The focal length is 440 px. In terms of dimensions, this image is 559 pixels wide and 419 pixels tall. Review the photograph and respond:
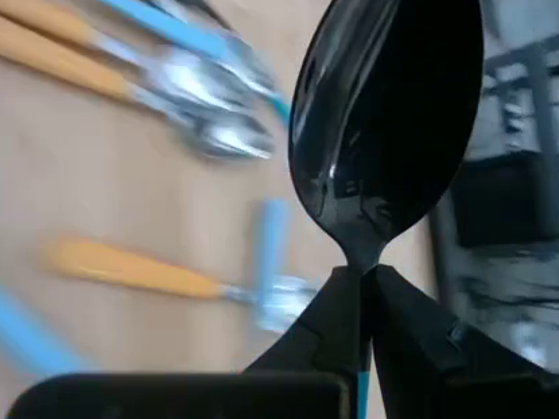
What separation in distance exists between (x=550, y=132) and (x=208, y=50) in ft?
8.012

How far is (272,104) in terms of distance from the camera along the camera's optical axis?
33.3 cm

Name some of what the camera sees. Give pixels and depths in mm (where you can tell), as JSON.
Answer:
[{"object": "light-blue handle", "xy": [361, 406]}, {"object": "black bowl", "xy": [391, 85], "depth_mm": 103}]

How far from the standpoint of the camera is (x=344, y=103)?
10.4 centimetres

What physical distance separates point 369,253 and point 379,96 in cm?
3.8

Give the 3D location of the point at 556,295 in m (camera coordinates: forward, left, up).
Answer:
(2.818, -1.917, -0.597)

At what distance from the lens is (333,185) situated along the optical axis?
0.354 ft

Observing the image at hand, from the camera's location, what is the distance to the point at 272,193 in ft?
1.059

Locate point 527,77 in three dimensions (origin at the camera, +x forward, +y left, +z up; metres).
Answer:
(2.395, -1.447, 0.772)

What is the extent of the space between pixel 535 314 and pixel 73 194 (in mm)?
3395

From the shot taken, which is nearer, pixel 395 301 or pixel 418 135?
pixel 395 301

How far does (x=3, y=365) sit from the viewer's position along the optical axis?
0.197m

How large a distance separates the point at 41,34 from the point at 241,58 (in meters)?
0.116

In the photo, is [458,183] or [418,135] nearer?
[418,135]

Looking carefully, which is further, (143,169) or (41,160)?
(143,169)

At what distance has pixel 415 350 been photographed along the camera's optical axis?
0.065 metres

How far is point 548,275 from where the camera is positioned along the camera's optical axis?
2.846m

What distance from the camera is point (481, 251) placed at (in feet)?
7.890
